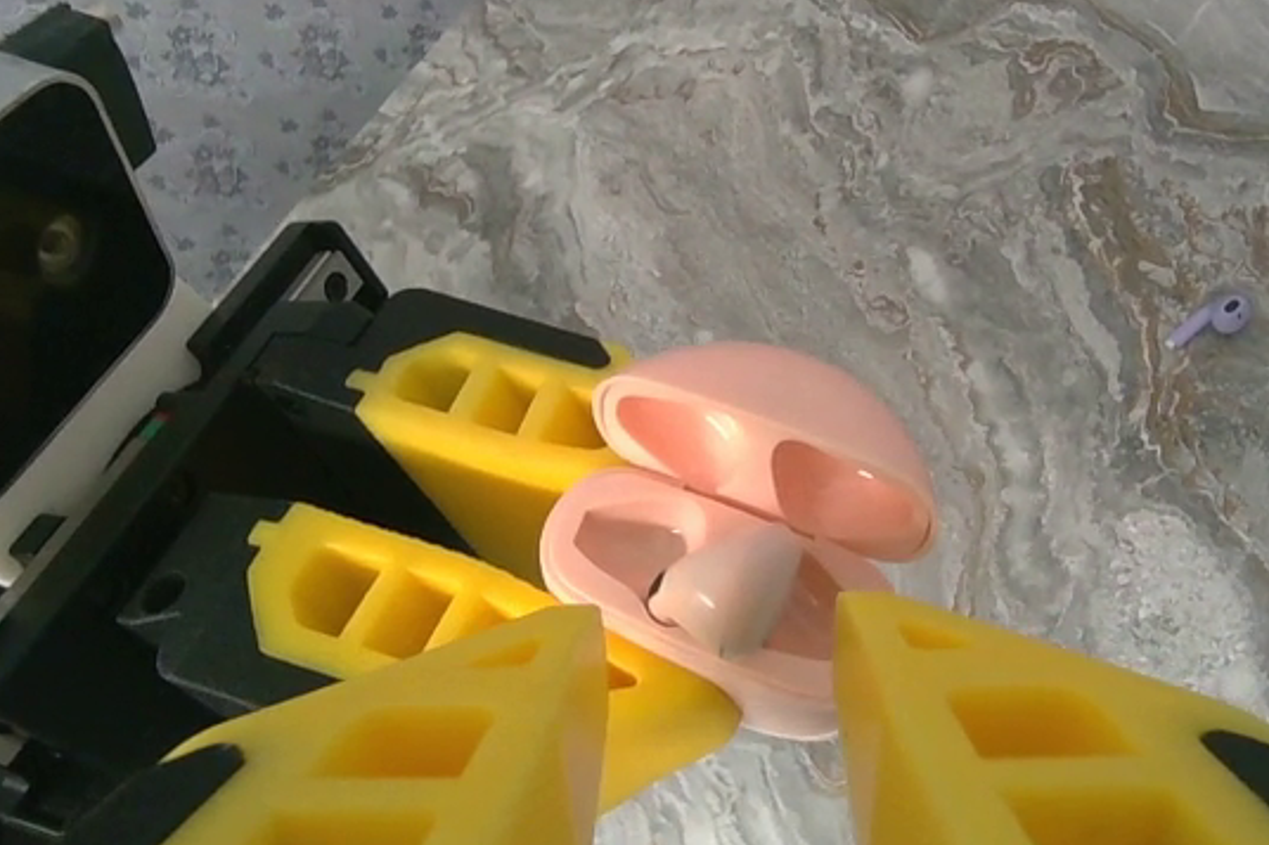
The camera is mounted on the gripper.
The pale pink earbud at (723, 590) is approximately 14 millimetres in width.
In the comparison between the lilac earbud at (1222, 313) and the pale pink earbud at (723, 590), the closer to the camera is the pale pink earbud.
